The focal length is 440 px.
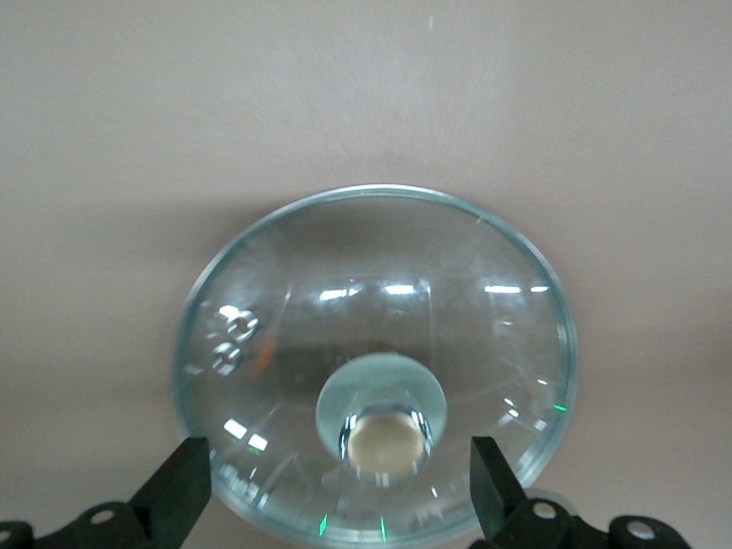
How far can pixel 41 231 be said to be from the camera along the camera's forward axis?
23.4cm

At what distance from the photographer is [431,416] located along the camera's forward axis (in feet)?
0.822

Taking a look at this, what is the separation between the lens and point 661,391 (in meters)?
0.288

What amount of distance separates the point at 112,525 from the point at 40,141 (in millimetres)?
206

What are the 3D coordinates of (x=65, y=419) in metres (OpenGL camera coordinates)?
(-0.183, -0.084, -0.265)

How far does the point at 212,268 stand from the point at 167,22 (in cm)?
12.3

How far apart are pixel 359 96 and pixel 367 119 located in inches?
0.47

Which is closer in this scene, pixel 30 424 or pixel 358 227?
pixel 358 227

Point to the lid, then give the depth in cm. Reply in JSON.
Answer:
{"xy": [376, 356], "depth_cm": 25.5}

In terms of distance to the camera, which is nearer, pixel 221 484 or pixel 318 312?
pixel 318 312

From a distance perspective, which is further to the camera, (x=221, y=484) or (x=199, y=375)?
(x=221, y=484)

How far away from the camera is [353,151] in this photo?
23.3cm

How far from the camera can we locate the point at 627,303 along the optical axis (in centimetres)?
26.8

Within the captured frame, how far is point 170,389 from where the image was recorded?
264mm

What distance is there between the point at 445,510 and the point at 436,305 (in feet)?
0.488

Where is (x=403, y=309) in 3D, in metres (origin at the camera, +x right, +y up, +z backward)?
(0.020, -0.017, -0.259)

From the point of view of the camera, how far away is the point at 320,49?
0.219 meters

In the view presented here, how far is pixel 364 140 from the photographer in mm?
232
